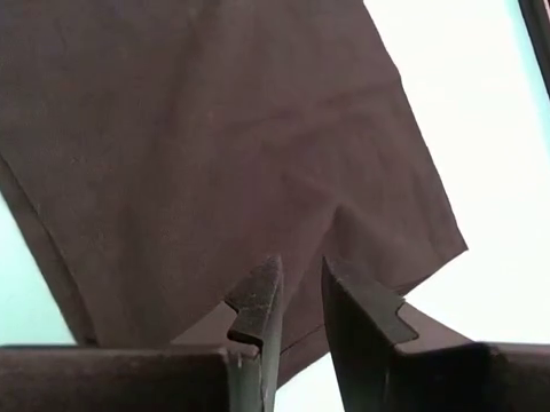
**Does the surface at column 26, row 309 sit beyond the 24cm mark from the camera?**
No

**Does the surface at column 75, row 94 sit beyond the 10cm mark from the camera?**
Yes

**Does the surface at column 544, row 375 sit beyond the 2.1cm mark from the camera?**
Yes

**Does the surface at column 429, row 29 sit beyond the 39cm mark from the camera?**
No

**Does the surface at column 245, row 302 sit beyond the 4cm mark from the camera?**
Yes

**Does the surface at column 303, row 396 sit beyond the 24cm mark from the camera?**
No

